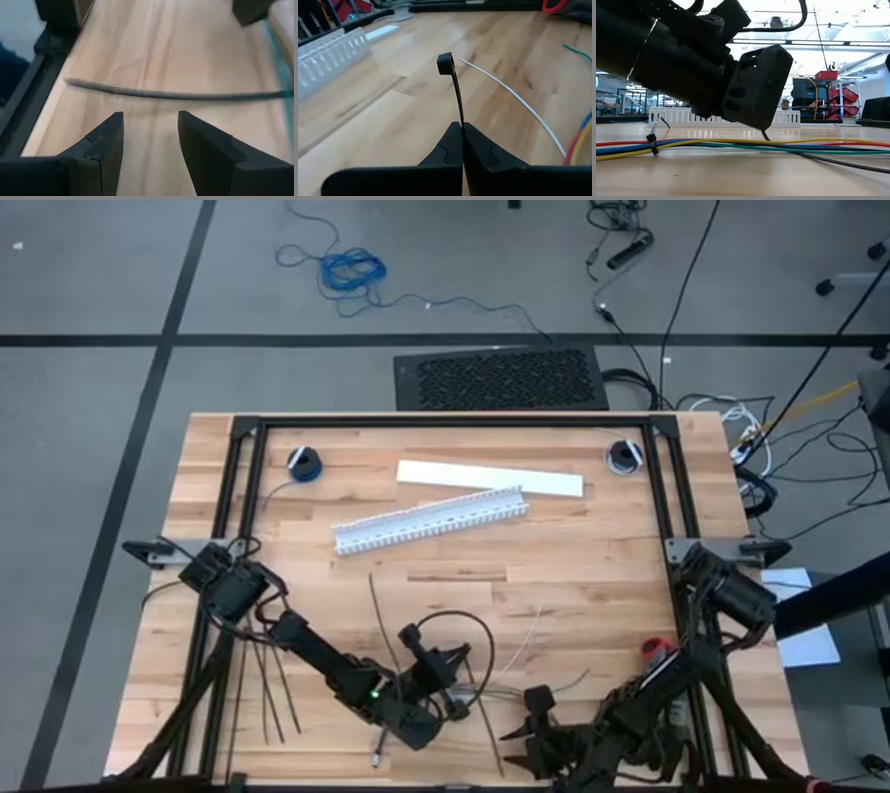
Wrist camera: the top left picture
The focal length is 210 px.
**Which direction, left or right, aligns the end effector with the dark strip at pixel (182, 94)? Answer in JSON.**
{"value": "right"}

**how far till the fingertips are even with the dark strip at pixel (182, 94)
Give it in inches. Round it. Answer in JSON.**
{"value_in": 1}

